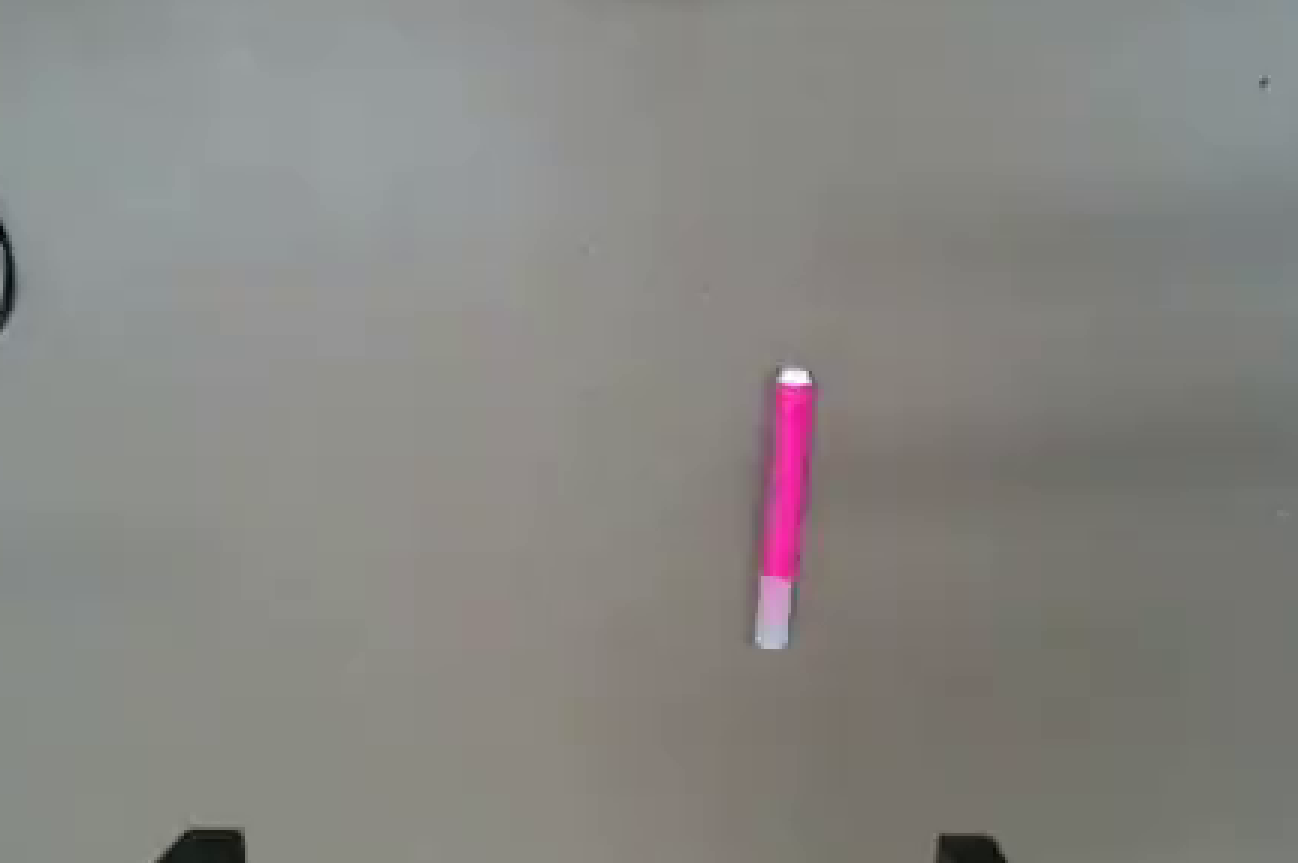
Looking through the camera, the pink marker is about 52.7 centimetres away.
